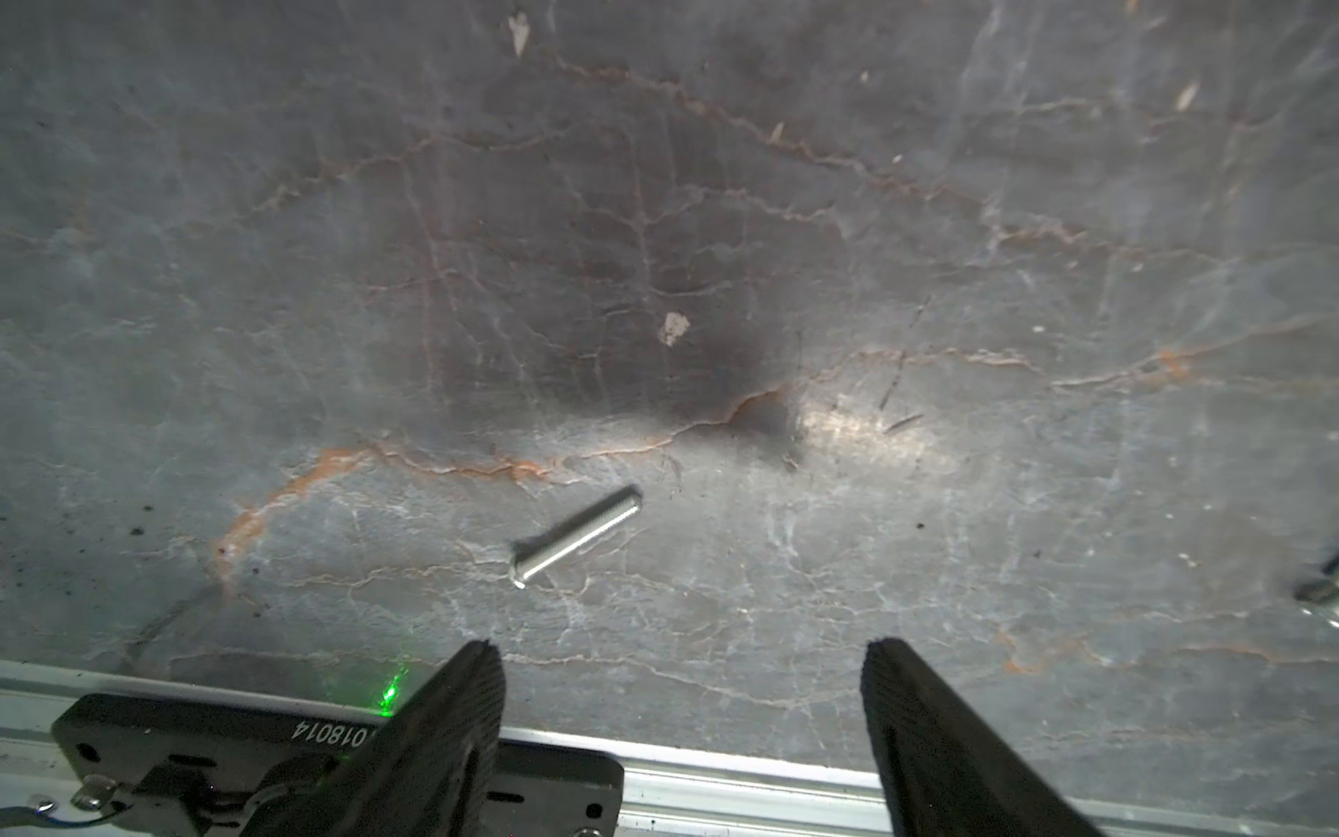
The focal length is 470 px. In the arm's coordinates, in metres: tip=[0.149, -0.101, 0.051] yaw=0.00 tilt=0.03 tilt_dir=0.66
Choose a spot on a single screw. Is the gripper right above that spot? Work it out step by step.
Single screw: pixel (576, 538)
Spot straight below the gripper: (671, 534)
Gap right in the picture ~ -0.026 m
Gap up in the picture ~ 0.001 m
Picture right, in the arm's axes = (cos(yaw), sin(yaw)) = (cos(0.00), sin(0.00)) = (1.000, 0.000)
Picture up, in the arm's axes = (-sin(yaw), cos(yaw)) = (0.000, 1.000)
Move = gap right * picture right + gap up * picture up = -0.026 * (1.000, 0.000) + 0.001 * (0.000, 1.000) = (-0.026, 0.001) m
Target = tip + move = (0.149, -0.101) + (-0.026, 0.001) = (0.123, -0.100) m
Length of the move = sqrt((-0.026)**2 + 0.001**2) = 0.026 m
Lined up (within 0.02 m)? 0.026 >= 0.02, so no
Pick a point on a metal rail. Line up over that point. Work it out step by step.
Metal rail: pixel (724, 782)
Spot straight below the gripper: (671, 534)
Gap right in the picture ~ 0.020 m
Gap up in the picture ~ -0.117 m
Picture right, in the arm's axes = (cos(yaw), sin(yaw)) = (cos(0.00), sin(0.00)) = (1.000, 0.000)
Picture up, in the arm's axes = (-sin(yaw), cos(yaw)) = (0.000, 1.000)
Move = gap right * picture right + gap up * picture up = 0.020 * (1.000, 0.000) + (-0.117) * (0.000, 1.000) = (0.020, -0.117) m
Target = tip + move = (0.149, -0.101) + (0.020, -0.117) = (0.169, -0.218) m
Length of the move = sqrt(0.020**2 + (-0.117)**2) = 0.119 m
Lined up to begin with (within 0.02 m)? 0.119 >= 0.02, so no
